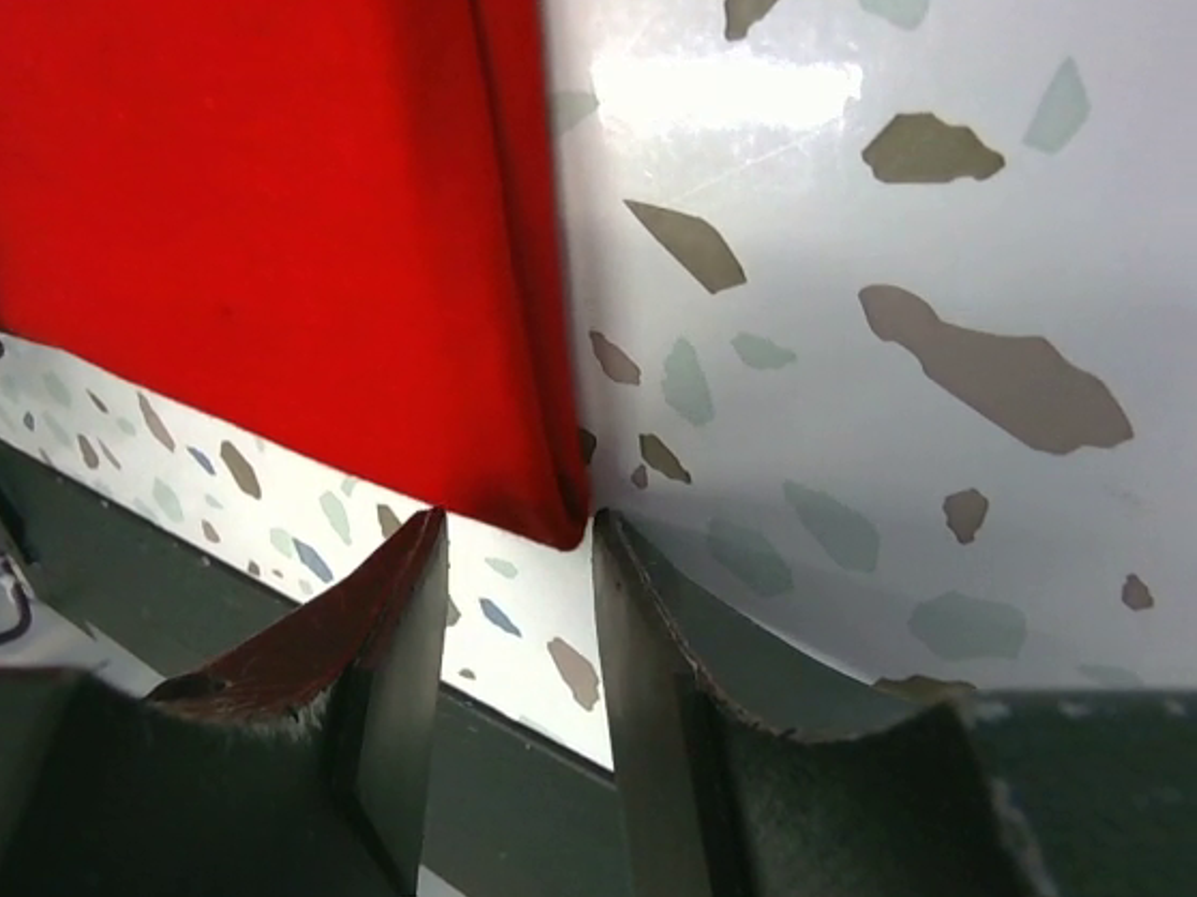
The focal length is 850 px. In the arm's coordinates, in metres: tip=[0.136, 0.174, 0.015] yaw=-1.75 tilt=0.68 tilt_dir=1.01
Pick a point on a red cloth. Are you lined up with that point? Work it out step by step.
Red cloth: pixel (226, 144)
Where the gripper would land if lowered straight down: (523, 525)
Error right in the picture ≈ -0.066 m
Error up in the picture ≈ 0.055 m
Picture right, in the arm's axes = (cos(yaw), sin(yaw)) = (cos(-1.75), sin(-1.75)) = (-0.178, -0.984)
Picture up, in the arm's axes = (-sin(yaw), cos(yaw)) = (0.984, -0.178)
Move = error right × picture right + error up × picture up = -0.066 × (-0.178, -0.984) + 0.055 × (0.984, -0.178) = (0.066, 0.055) m
Target = tip + move = (0.136, 0.174) + (0.066, 0.055) = (0.202, 0.229) m
Distance to move = √(0.066² + 0.055²) = 0.086 m
Lined up (within 0.02 m)? 0.086 ≥ 0.02, so no
